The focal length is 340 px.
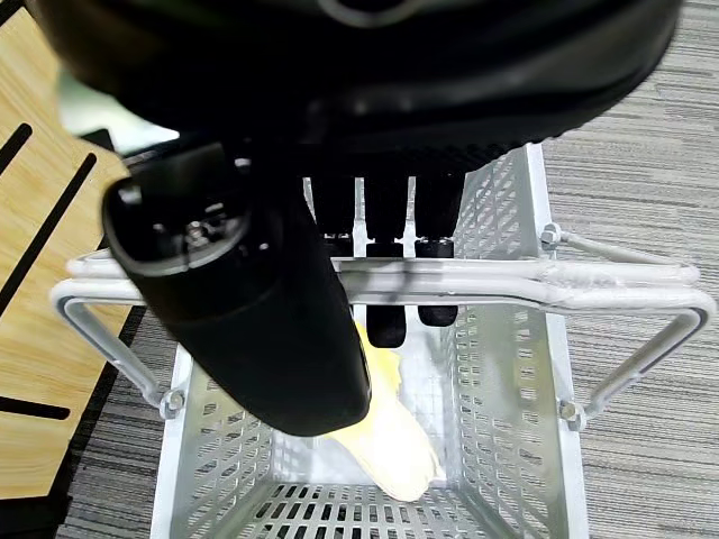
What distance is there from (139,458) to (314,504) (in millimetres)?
369

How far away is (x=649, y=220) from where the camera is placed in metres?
0.73

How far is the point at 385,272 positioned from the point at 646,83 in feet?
4.21

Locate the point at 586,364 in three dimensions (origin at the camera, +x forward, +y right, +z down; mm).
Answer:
(590, 399, 147)

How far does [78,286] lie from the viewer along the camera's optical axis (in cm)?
13.9

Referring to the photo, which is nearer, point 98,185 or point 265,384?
point 265,384

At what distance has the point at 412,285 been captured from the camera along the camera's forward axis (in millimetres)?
115

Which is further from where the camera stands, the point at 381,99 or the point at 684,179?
the point at 684,179

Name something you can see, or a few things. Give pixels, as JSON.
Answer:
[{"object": "basket handle", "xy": [540, 281]}]

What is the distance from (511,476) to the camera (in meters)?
0.29

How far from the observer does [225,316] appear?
70 mm

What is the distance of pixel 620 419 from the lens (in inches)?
21.57

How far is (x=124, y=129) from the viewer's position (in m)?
0.06

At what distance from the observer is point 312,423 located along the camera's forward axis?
0.11 metres

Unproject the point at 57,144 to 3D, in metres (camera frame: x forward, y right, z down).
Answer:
(0.462, -0.410, -0.186)

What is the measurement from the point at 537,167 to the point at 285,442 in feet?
1.42

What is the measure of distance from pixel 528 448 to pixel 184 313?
0.29 m

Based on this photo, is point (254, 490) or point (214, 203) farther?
point (254, 490)
